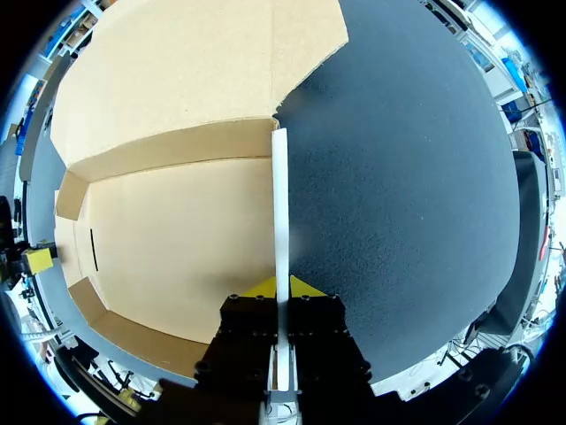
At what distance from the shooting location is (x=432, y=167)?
11.2cm

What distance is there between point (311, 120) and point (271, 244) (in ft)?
0.279

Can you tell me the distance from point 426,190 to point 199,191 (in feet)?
0.545

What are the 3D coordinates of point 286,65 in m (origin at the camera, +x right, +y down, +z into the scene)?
(0.001, -0.112, 0.109)

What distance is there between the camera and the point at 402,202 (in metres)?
0.112

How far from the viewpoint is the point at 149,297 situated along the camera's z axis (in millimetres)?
118

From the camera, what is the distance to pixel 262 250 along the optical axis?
0.118 metres

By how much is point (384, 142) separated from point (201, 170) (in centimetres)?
12.8

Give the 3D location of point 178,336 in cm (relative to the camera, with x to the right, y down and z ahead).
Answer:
(-8.6, 9.9, 10.8)

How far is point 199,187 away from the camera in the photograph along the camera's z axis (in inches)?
4.53

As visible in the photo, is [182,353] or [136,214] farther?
[136,214]

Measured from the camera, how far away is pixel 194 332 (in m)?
0.111

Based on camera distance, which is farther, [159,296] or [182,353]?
[159,296]

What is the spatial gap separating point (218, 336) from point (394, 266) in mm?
118

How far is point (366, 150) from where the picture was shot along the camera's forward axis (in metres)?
0.111

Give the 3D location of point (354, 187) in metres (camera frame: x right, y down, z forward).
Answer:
(0.044, -0.016, 0.111)

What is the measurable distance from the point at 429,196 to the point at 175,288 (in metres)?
0.209

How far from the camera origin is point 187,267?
118 mm

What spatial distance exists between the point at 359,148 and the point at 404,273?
0.314 feet

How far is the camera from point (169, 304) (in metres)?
0.118
